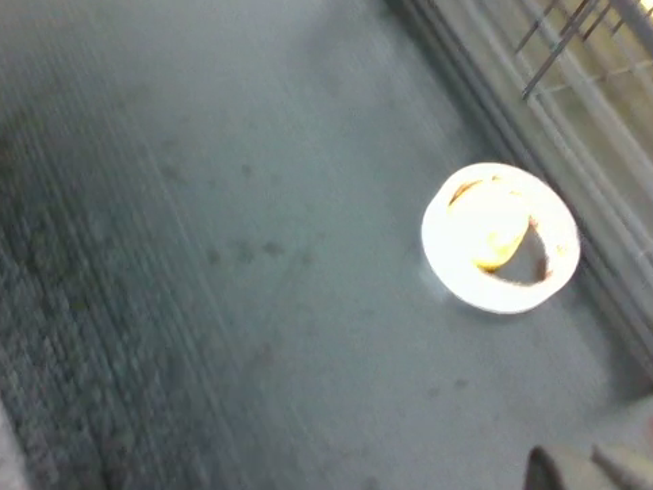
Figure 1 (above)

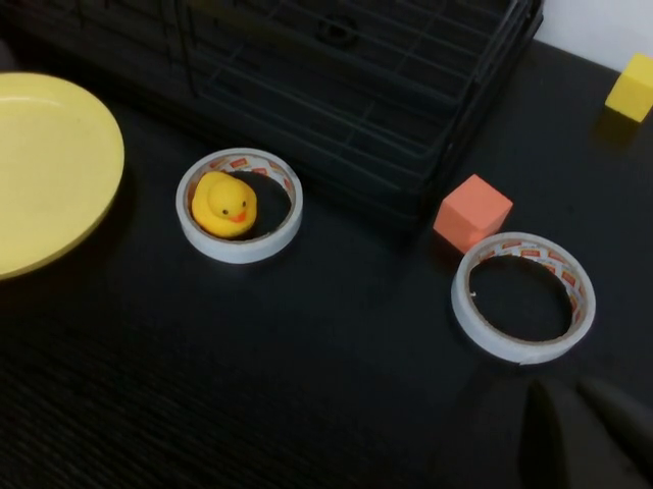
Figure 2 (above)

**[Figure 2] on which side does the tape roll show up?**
right

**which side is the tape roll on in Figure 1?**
right

